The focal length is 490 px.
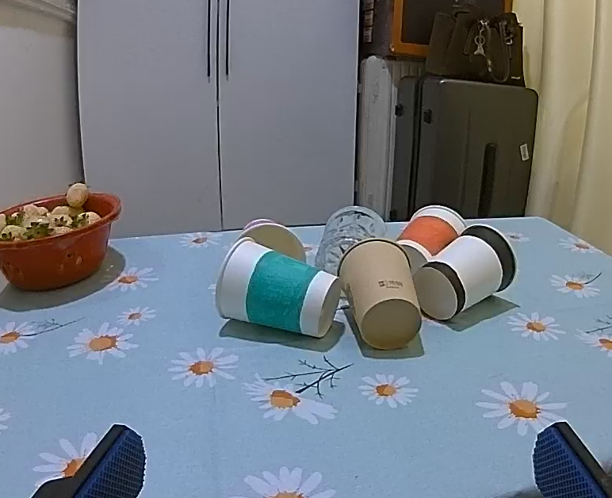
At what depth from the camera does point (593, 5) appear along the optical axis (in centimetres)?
107.4

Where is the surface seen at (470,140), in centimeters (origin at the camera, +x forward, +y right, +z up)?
(133.1, 46.6, 31.8)

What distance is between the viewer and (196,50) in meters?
1.58

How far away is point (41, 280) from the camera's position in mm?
484

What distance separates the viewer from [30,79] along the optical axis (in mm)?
1174

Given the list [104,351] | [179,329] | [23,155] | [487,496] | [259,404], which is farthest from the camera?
[23,155]

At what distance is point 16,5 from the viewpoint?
39.51 inches

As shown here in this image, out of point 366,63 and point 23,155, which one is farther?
point 366,63

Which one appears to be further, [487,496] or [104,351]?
[104,351]

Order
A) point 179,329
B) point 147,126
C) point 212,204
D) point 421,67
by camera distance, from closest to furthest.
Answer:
point 179,329 < point 421,67 < point 147,126 < point 212,204

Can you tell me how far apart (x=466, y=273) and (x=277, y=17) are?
1456mm

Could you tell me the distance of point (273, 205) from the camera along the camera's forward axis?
72.10 inches

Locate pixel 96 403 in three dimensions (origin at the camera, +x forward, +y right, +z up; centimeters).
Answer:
(32.5, -15.6, -11.0)

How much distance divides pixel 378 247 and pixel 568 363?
19.7 centimetres

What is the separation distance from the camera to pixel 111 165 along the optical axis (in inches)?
65.20

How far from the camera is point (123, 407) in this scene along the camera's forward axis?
0.32 m

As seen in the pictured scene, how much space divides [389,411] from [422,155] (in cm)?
119.3

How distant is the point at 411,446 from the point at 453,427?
35 millimetres

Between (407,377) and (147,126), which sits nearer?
(407,377)

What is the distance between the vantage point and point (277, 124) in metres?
1.73

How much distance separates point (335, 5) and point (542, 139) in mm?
857

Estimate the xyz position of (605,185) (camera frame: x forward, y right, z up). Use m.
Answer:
(1.132, 0.794, 0.186)

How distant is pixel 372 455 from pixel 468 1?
5.033ft
